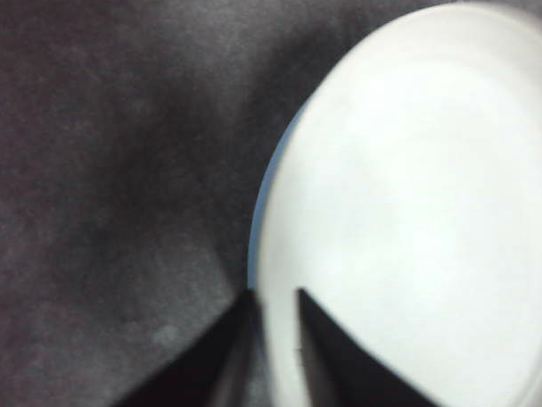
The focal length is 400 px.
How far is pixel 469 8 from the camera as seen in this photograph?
0.129 m

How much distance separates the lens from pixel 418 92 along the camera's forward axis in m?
0.139

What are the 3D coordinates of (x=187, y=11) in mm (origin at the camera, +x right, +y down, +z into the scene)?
(-34, -79, 167)

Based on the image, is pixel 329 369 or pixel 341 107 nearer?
pixel 329 369

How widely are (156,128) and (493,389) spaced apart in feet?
0.611

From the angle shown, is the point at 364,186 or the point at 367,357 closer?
the point at 367,357

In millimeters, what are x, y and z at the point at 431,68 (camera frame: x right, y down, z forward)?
(54, -45, 136)

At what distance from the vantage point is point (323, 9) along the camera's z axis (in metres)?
0.184

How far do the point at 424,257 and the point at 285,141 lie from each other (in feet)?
0.246

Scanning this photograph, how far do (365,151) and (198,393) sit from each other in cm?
9.5

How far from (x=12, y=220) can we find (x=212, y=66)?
0.312ft

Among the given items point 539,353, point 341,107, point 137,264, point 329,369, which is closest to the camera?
point 329,369

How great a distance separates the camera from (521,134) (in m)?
0.175

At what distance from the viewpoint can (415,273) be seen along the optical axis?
6.08 inches

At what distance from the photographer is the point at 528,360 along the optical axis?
0.189m

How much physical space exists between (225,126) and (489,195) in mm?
116

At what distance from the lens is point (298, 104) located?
0.179 m

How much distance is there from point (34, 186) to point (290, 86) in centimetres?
10.9

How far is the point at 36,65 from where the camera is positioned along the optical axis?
15.1 cm

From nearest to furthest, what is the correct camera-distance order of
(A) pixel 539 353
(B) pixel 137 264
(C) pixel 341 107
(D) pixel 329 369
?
(D) pixel 329 369, (C) pixel 341 107, (B) pixel 137 264, (A) pixel 539 353

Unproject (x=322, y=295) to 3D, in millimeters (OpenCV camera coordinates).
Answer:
(17, 31, 136)

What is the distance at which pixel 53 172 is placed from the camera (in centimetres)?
15.1

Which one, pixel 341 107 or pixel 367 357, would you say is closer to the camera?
pixel 367 357
